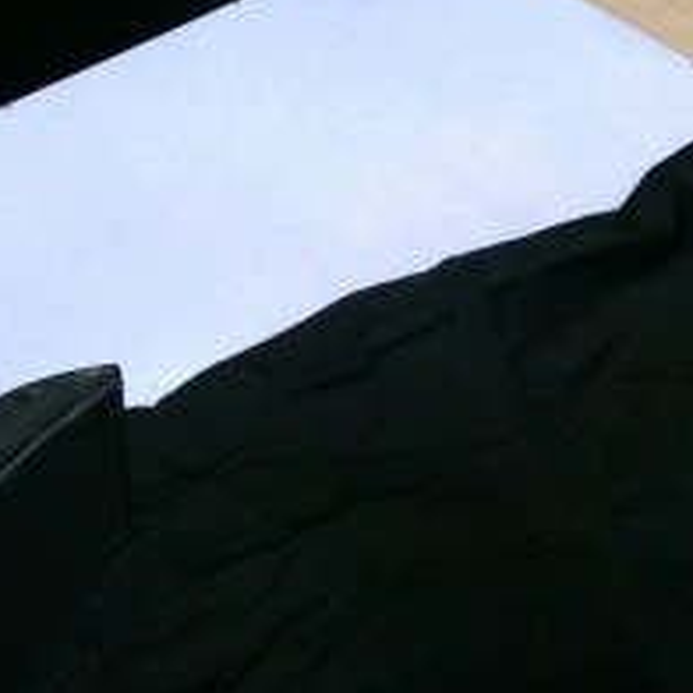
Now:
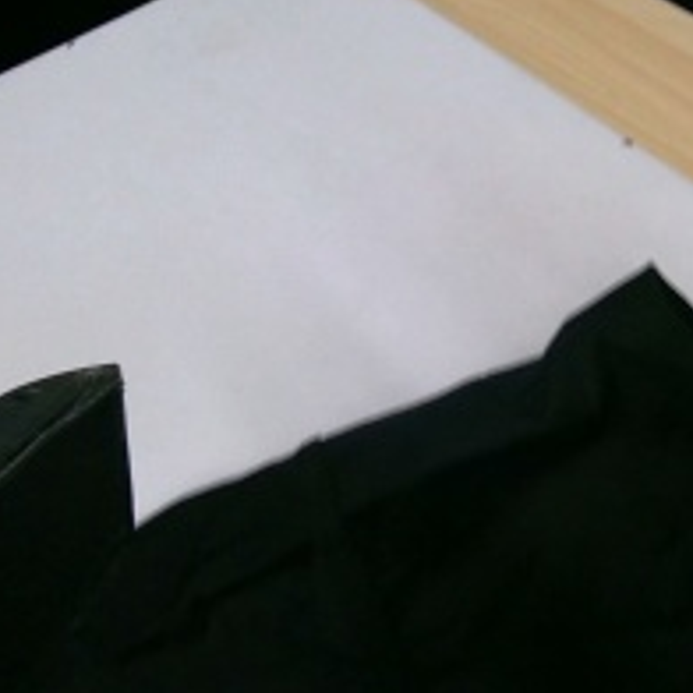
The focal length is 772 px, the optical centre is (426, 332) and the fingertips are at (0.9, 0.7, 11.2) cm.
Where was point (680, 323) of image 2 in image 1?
out of view
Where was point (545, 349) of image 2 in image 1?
[629, 195]
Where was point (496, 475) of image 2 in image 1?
[592, 275]
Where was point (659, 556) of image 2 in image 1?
out of view
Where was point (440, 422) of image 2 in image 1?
[547, 238]
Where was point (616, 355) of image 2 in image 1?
[689, 191]
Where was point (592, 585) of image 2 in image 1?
[667, 352]
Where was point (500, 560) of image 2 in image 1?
[595, 335]
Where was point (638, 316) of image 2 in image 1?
out of view
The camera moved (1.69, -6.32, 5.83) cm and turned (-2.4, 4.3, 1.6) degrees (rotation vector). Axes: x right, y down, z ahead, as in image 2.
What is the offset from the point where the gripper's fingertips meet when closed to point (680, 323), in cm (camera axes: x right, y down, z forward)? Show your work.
Match in image 1: out of view, so can't triangulate
Depth ≈ 18.9 cm
Right of the camera = (x − centre x) × depth / focal length = (680 − 426) × 18.9 / 772 = 6.2 cm
Down from the camera = (y − centre y) × depth / focal length = (323 − 332) × 18.9 / 772 = -0.2 cm
Offset = (right, down, depth) − fingertips = (6.2, -0.2, 18.9) − (0.9, 0.7, 11.2) = (5.3, -0.9, 7.7) cm
Would the fingertips close on that exact spot? no
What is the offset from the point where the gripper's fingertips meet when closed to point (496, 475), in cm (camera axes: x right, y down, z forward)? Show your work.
Match in image 1: (592, 275)
Lens distortion: small
Without the rotation = (592, 275) rotated by (2.4, -4.3, -1.6) degrees = (531, 240)
Parallax in y = 240 − 475 = -235 px
Pixels from centre = 240 − 332 = -92 px
Depth = (focal length × move down − pixels from centre × move ahead) / parallax = (772 × (-6.32) − (-92) × 5.83) / (-235) = (-4879.04 − (-536.36)) / (-235) = -4342.68 / (-235) = 18.5 cm
Right of the camera = (x − centre x) × depth / focal length = (496 − 426) × 18.5 / 772 = 1.7 cm
Down from the camera = (y − centre y) × depth / focal length = (475 − 332) × 18.5 / 772 = 3.4 cm
Offset = (right, down, depth) − fingertips = (1.7, 3.4, 18.5) − (0.9, 0.7, 11.2) = (0.8, 2.7, 7.3) cm
Would the fingertips close on that exact spot? no
